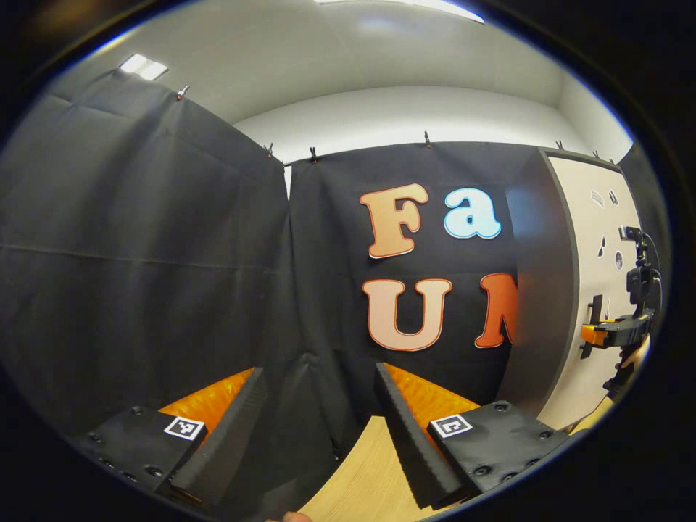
### dist the spot at (186, 143) to the spot at (500, 167) (centimeters)?
129.0 centimetres

### Need depth of the spot at (164, 150) from the camera. Use centimeters.
42.0 centimetres

### Do you think the spot at (376, 255) or the spot at (155, 271) is closer to the camera?
the spot at (155, 271)

### How far back from the lens is the spot at (500, 167) (centimeters)?
84.9 centimetres

### depth of the spot at (321, 198)
Use centimeters.
113.7 centimetres

### Of the spot at (129, 246) and the spot at (186, 143), which has the smaller depth?
the spot at (129, 246)

### In the actual world, the spot at (129, 246) is how far from the spot at (155, 271) (centimeters)?
9.7 centimetres

